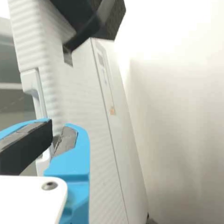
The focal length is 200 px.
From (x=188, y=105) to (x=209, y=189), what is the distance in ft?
0.56

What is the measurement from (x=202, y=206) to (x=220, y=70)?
269mm

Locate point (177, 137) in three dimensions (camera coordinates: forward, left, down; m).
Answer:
(0.432, -0.139, 0.054)

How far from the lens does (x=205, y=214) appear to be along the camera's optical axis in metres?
0.41

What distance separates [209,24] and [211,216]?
36.8 centimetres

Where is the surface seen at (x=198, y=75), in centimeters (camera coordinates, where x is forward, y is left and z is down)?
(39.8, -17.0, -7.1)

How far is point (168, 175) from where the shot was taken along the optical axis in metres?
0.45

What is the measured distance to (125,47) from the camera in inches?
19.50

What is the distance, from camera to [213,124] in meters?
0.39

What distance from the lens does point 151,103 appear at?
463 millimetres

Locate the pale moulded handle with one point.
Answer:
(34, 86)

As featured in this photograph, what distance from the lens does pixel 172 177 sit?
44.6 cm

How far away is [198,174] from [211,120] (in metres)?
0.11

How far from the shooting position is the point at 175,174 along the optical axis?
0.44 meters

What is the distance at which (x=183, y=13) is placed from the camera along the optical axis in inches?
16.07
